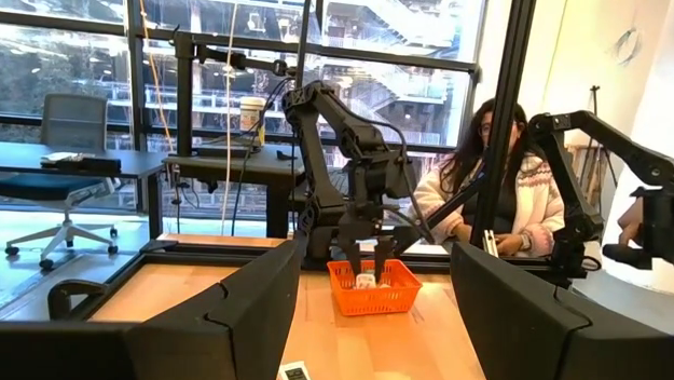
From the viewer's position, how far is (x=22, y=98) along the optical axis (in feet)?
10.528

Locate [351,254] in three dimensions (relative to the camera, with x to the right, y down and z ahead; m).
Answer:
(0.026, 0.118, 0.639)

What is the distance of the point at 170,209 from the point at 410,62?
2667mm

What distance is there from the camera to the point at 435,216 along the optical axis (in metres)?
0.772

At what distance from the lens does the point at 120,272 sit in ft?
2.194

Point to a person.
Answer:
(540,202)

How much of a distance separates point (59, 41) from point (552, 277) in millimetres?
4158

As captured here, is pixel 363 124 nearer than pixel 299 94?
Yes

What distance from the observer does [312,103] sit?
0.765 meters

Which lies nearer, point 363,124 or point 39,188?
point 363,124

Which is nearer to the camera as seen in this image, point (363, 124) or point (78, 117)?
point (363, 124)

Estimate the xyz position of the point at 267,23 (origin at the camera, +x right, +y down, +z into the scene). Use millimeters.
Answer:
(-676, -1631, 3433)

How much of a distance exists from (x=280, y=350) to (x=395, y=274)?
0.661 meters

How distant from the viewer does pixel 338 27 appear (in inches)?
137.70

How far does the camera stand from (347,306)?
1.997 feet

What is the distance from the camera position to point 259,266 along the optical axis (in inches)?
3.33

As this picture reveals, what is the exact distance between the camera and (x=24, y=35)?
10.335 feet

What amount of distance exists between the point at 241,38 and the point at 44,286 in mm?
2589
